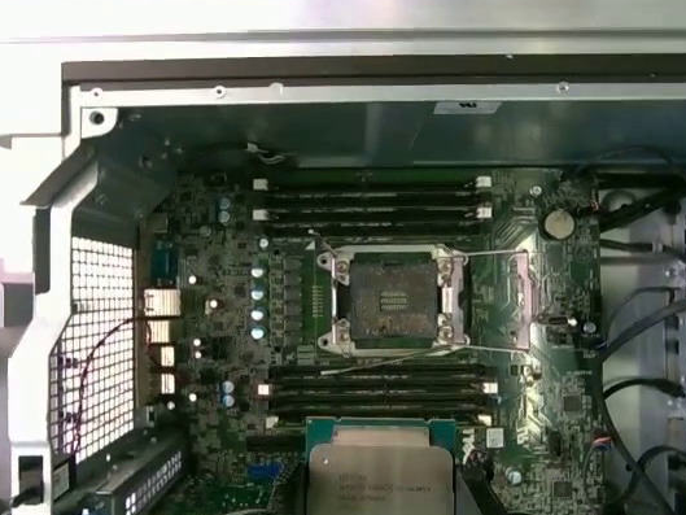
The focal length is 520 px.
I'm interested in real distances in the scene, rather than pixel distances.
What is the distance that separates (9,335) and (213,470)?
0.178 meters

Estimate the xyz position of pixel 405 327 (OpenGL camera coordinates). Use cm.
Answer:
(4.2, -4.8, -34.8)

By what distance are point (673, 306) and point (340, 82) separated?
22.1 centimetres

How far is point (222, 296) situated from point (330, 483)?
0.224 m

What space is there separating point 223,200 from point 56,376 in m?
0.172

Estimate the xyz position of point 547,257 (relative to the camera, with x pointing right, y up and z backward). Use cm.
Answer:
(14.1, 0.0, -35.2)

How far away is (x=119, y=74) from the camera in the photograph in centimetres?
21.0

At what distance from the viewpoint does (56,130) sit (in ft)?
0.686

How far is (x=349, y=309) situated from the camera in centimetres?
35.0

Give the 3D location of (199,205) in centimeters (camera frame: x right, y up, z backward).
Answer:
(-10.0, 3.6, -36.0)

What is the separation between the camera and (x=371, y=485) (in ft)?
0.484

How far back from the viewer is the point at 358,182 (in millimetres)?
357

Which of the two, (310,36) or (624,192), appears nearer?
(310,36)

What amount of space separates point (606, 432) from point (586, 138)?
0.198 m

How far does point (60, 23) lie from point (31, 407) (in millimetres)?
154

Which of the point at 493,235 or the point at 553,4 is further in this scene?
the point at 493,235

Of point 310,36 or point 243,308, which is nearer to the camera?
point 310,36

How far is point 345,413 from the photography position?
34.1 centimetres

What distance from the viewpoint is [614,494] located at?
13.74 inches

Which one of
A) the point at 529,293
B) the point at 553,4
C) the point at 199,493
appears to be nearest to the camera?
the point at 553,4

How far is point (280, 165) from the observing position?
0.355 m

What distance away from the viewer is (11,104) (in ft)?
0.691

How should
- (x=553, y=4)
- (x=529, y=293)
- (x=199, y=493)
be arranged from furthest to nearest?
(x=529, y=293)
(x=199, y=493)
(x=553, y=4)
